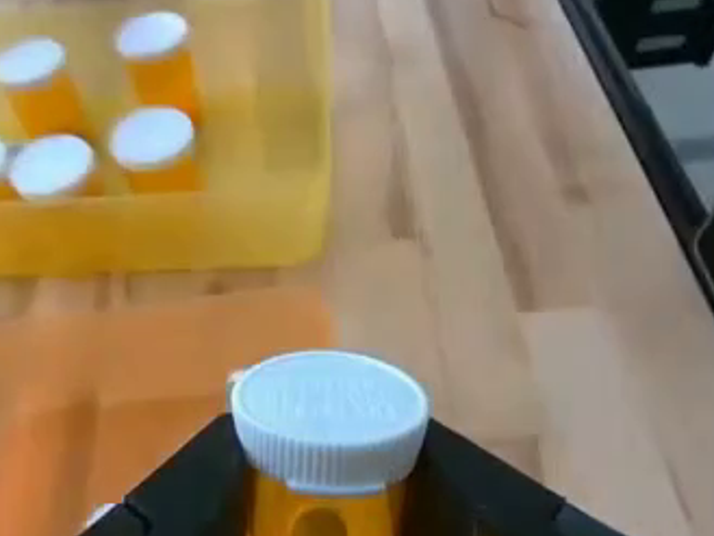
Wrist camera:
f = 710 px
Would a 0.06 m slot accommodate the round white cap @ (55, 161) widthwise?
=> Yes.
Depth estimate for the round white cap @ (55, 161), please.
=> 38.4 cm.
